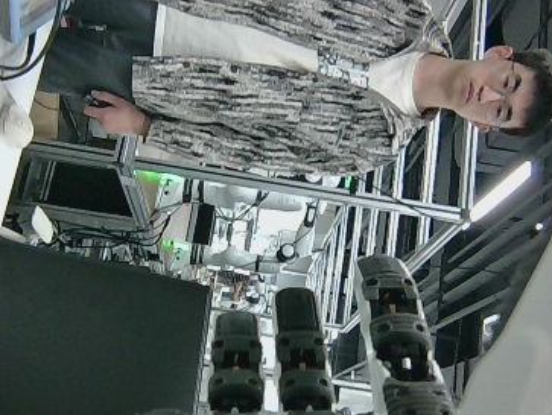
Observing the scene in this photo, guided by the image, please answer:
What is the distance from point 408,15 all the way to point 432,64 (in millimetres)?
122

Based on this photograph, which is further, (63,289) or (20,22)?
(20,22)

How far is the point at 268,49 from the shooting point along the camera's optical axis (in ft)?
5.072

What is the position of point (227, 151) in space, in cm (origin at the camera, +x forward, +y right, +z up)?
(162.4, -11.2, 12.8)

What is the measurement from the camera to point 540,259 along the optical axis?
0.088 metres

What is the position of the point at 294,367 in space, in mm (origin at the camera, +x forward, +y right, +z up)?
(233, 6, -53)

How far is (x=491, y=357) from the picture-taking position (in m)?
0.084

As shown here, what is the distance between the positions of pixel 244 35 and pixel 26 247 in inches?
42.34

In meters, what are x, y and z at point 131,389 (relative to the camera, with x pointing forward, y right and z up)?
(0.546, -0.114, -0.144)

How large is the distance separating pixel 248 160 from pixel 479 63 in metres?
0.542

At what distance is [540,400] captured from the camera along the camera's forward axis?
0.077 metres

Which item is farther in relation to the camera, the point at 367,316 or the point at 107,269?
the point at 107,269

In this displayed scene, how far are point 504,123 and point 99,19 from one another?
0.884m

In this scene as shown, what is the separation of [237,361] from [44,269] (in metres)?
0.366

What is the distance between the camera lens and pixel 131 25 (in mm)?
1521

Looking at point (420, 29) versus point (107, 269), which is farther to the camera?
point (420, 29)

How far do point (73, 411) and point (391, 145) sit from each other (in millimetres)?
1207

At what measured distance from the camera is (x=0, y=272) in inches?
21.39

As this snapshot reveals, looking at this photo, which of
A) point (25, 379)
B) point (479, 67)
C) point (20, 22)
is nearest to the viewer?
point (25, 379)

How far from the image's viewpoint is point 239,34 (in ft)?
5.042

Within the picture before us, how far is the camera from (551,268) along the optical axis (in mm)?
84

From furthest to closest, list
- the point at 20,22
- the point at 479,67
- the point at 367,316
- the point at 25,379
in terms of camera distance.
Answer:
the point at 479,67, the point at 20,22, the point at 25,379, the point at 367,316

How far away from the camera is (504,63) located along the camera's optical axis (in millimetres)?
1444
